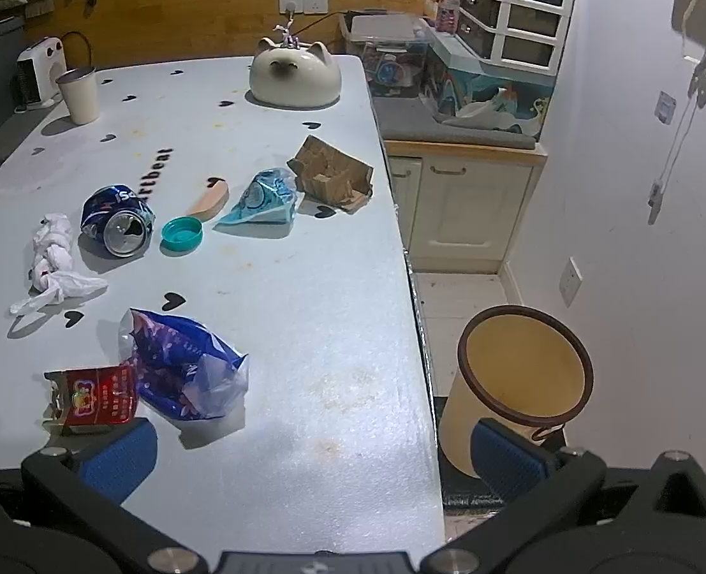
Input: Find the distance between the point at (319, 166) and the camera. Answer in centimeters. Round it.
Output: I'd say 61 centimeters.
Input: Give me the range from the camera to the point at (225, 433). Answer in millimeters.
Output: 373 millimeters from the camera.
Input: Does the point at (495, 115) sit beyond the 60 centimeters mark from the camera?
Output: yes
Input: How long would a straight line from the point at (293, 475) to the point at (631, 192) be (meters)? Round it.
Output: Approximately 0.91 meters.
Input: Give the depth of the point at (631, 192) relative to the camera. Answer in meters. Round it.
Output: 0.88 meters.
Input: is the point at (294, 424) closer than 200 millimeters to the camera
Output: no
